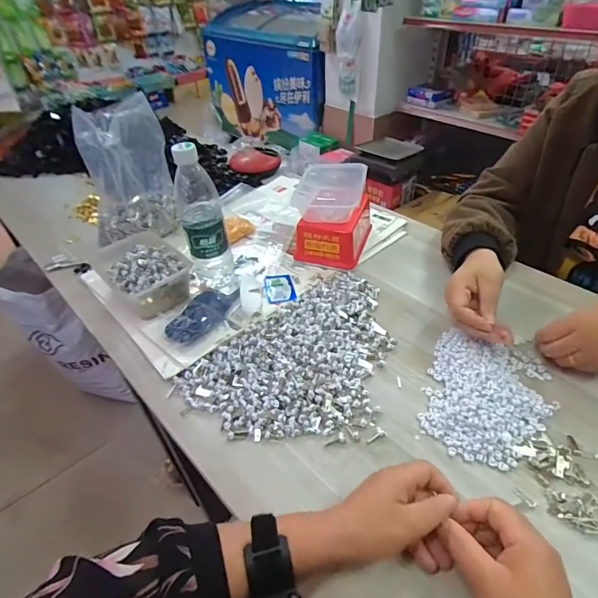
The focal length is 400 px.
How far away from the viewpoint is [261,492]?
0.416 meters

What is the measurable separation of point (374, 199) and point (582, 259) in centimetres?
127.5

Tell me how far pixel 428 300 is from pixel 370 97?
66.09 inches

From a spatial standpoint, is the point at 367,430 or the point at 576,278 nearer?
the point at 367,430

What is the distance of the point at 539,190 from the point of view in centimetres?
70.4

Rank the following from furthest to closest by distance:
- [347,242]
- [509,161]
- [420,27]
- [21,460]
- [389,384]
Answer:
[420,27], [21,460], [509,161], [347,242], [389,384]

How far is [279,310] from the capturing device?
1.998ft

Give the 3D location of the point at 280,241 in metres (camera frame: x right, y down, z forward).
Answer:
(-0.035, -0.111, 0.756)

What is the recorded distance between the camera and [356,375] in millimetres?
513

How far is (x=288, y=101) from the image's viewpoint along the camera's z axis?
2.266 m

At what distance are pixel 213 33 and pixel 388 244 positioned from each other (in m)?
2.233

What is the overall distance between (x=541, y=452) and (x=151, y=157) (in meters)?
0.712

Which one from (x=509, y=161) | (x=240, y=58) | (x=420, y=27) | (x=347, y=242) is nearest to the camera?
(x=347, y=242)

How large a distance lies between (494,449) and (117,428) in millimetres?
1295

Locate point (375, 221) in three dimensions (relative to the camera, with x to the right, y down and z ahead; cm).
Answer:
(15.2, -15.3, 78.3)

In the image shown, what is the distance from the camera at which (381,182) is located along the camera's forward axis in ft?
6.090

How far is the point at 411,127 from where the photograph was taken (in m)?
2.241

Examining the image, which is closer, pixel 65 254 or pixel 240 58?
pixel 65 254

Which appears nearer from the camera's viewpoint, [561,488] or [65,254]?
[561,488]

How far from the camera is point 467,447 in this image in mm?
436

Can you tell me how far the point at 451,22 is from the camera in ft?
5.669

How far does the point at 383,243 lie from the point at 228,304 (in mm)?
312

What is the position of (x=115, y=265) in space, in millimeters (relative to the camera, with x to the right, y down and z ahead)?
(-299, -55, 643)
